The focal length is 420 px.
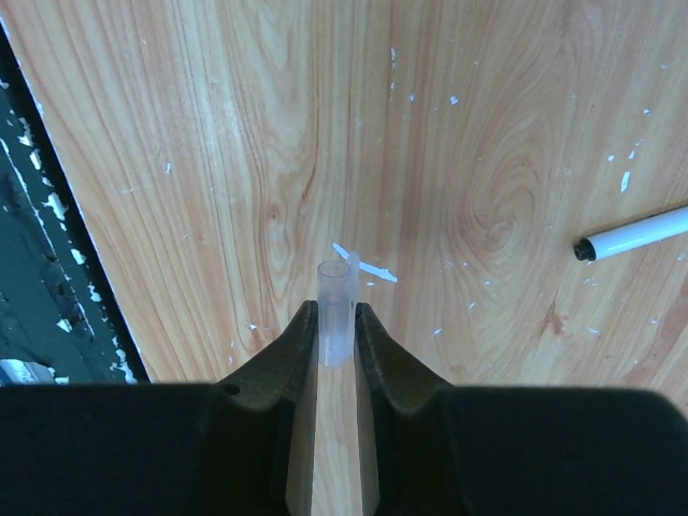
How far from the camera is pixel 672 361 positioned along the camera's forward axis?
0.735ft

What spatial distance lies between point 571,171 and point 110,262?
18.8cm

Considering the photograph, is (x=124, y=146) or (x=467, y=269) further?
(x=467, y=269)

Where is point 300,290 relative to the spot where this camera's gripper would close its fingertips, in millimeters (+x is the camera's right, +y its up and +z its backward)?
(-11, 4, -36)

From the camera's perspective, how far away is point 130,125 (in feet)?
0.464

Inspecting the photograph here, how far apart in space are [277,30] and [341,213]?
6.7 cm

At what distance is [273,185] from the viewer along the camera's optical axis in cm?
15.6

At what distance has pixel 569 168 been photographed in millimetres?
157

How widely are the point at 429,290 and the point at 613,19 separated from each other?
11.6 centimetres

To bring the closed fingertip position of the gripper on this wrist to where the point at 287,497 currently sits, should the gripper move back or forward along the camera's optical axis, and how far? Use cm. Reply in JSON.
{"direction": "back", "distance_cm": 8.3}

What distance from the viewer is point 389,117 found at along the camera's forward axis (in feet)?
0.471

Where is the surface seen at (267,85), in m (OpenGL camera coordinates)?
(-0.024, 0.055, -0.136)

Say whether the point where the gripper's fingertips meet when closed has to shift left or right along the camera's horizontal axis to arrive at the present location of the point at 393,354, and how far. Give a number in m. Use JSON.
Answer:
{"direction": "right", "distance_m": 0.019}

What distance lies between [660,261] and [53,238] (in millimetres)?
258

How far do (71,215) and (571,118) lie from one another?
0.190 meters

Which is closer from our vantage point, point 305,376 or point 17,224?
point 305,376

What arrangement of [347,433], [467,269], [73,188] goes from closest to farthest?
[73,188], [467,269], [347,433]

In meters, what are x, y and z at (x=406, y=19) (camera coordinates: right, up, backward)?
(0.020, 0.072, -0.127)

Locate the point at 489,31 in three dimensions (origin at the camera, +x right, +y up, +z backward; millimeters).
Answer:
(47, 70, -130)

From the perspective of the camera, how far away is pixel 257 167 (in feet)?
0.498

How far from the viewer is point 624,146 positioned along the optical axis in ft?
0.502

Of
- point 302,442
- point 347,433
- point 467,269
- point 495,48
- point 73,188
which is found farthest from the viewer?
point 347,433

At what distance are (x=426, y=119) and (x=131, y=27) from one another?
97 millimetres

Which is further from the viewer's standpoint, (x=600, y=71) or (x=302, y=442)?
(x=600, y=71)

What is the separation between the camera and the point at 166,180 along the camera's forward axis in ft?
0.503

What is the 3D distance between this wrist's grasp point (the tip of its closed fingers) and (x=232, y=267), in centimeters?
5.0

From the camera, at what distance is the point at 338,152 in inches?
5.90
